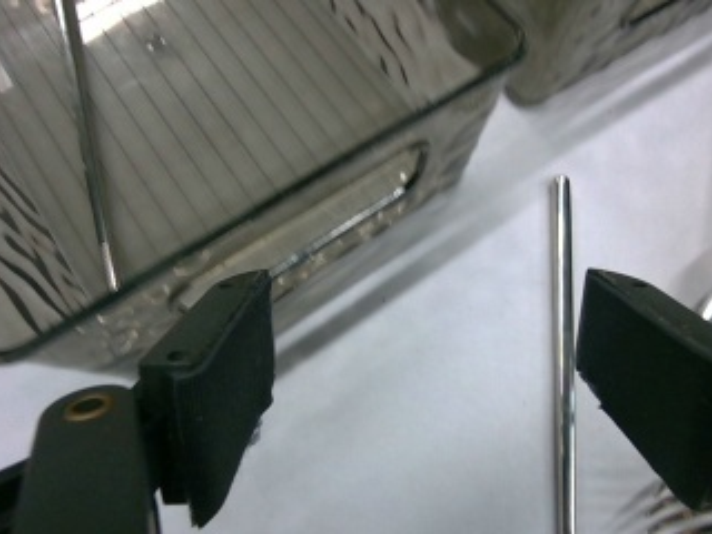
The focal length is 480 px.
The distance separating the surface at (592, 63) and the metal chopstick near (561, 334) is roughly 117 mm.
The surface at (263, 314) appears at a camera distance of 93 mm.
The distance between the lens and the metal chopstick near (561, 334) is 179 mm.
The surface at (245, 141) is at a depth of 204 mm.
